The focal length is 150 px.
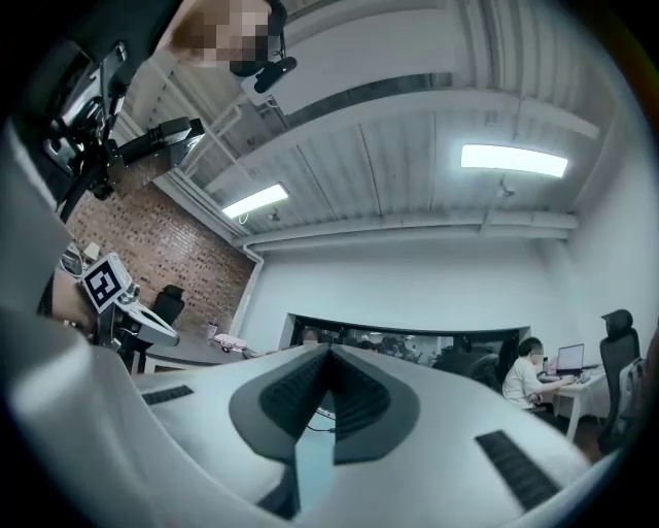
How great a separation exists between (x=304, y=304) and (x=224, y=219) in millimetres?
1878

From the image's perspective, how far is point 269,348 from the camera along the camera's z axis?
2104 millimetres

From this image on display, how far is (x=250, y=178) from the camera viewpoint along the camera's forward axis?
62.34 inches

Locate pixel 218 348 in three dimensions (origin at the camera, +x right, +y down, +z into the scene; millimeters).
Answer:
(-1012, 779, 1130)

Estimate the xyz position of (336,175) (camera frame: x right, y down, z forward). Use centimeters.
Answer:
(7.2, -104.5, 173.9)

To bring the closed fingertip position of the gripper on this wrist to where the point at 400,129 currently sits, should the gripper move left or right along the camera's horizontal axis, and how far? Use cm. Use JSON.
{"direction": "right", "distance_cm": 66.3}

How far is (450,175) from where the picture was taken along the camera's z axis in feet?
4.461

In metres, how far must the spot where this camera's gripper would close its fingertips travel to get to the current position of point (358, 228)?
1.785

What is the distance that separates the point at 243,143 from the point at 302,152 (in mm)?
729

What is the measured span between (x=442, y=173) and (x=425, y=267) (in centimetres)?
119.7

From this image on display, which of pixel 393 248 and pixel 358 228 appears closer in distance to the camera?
pixel 358 228

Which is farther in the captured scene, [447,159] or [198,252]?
[198,252]

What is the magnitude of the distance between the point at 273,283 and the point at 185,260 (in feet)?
4.941

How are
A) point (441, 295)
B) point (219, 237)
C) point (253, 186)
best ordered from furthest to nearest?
point (219, 237) > point (253, 186) > point (441, 295)

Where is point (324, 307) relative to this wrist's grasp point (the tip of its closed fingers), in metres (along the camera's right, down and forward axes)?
(-0.072, 0.609, 2.100)

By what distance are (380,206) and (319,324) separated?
193.8 centimetres

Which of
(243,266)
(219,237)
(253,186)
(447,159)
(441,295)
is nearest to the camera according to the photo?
(447,159)

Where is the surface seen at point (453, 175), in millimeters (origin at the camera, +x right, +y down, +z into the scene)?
(1389, -974, 1348)

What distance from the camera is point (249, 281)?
2696 millimetres

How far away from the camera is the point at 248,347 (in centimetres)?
219.3

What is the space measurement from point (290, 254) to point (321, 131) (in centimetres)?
216.7

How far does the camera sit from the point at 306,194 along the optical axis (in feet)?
6.763

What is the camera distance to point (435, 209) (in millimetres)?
1840

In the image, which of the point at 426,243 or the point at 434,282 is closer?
the point at 434,282

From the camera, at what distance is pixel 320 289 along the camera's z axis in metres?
2.365

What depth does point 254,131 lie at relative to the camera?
1.298 meters

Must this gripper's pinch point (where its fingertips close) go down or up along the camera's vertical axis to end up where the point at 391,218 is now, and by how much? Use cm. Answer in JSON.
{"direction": "up", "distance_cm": 54.0}
